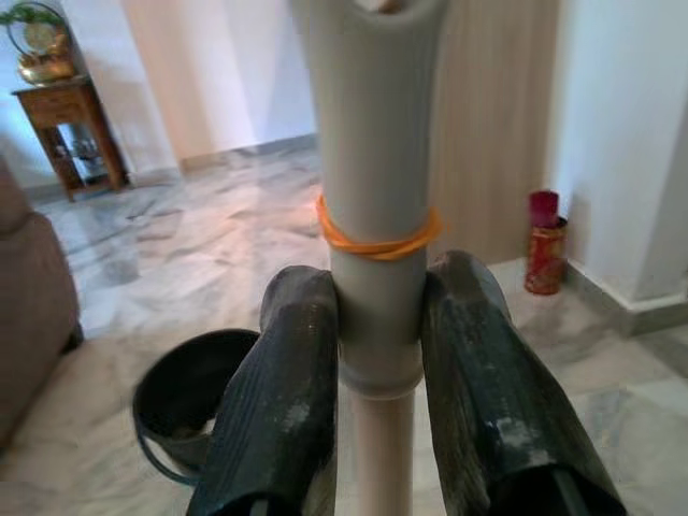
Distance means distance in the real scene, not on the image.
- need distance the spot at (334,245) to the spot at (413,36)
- In the real scene, the spot at (334,245) and the spot at (413,36) are separated by 3.8 centimetres, point to point.
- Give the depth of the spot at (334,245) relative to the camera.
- From the viewpoint of this photo, the spot at (334,245) is 8.3 centimetres away.
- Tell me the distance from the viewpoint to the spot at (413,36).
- The spot at (413,36) is at a depth of 6.1 centimetres.
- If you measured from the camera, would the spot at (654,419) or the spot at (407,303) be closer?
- Of the spot at (654,419) and the spot at (407,303), the lower depth value goes to the spot at (407,303).
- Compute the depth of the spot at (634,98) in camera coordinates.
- The distance between the lens and the spot at (634,98) is 94.5 centimetres.
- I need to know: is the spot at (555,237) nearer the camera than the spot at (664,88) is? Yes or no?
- no
